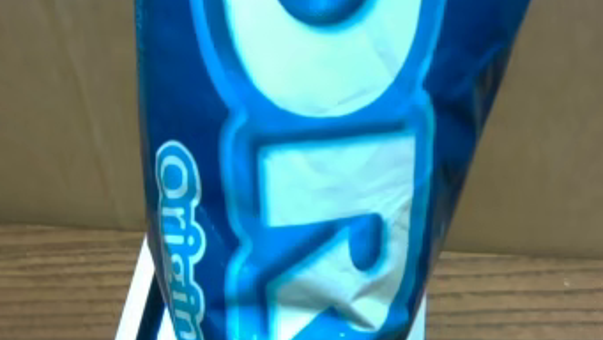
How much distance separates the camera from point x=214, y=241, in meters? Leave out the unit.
0.070

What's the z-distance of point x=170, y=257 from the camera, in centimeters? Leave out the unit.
7.3

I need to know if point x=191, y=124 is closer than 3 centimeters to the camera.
No.

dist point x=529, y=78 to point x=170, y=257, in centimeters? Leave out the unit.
19.0

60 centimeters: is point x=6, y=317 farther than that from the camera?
No.

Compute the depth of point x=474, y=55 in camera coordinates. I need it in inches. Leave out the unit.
2.8

